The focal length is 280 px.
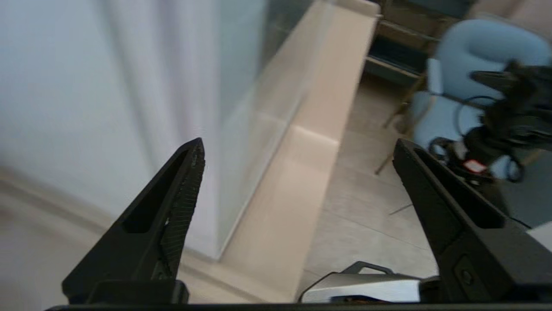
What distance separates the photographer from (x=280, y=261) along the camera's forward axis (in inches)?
13.20

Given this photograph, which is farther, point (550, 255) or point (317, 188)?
point (317, 188)

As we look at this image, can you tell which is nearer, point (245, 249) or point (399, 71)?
point (245, 249)

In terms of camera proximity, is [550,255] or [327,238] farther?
[327,238]

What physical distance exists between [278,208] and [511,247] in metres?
0.314

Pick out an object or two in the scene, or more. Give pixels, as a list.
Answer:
- fridge (86, 87)
- chair (483, 52)

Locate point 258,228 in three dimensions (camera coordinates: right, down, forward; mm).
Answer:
(-22, 90, 355)

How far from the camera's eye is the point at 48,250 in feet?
0.970

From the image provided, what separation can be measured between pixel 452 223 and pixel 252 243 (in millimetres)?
280

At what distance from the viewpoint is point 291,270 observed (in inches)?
13.02

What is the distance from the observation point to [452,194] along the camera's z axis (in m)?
0.101

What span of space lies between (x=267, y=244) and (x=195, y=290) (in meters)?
0.102

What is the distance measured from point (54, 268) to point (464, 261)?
14.22 inches

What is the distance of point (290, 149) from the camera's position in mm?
451

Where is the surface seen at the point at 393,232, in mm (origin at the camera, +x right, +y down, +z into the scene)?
(587, 372, 1378)

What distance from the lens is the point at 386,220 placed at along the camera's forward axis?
140.9 centimetres

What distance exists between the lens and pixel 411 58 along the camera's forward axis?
1844mm

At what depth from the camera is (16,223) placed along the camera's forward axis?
0.997 ft
